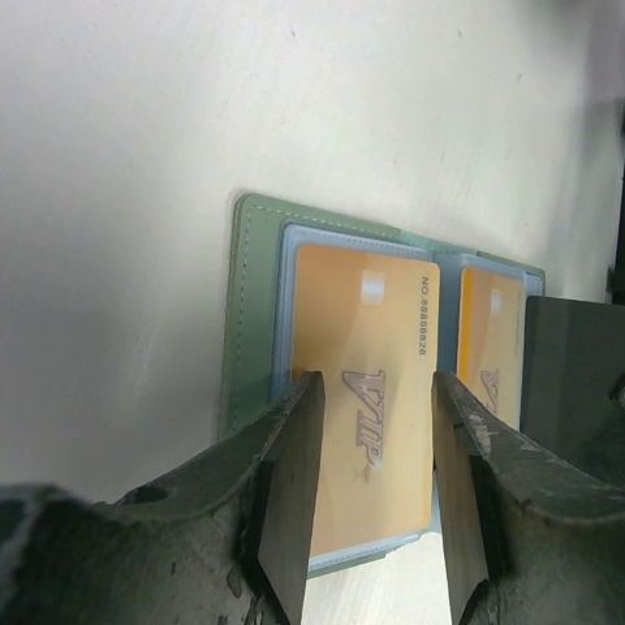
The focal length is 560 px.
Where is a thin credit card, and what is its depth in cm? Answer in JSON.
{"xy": [367, 293], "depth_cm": 16.6}
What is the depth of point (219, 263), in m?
0.139
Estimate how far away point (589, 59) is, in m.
0.295
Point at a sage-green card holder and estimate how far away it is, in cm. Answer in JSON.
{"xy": [264, 214], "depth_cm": 14.4}
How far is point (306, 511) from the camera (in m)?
0.116
